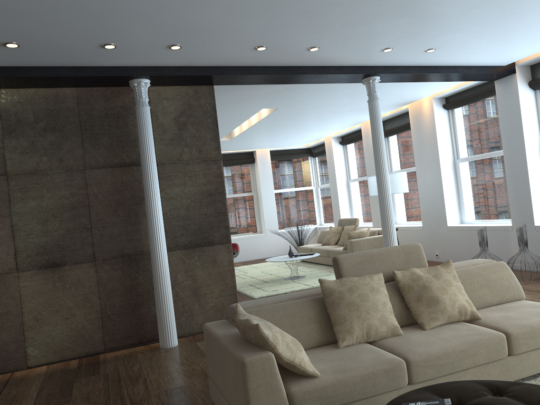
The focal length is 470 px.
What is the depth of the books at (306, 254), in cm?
879.9
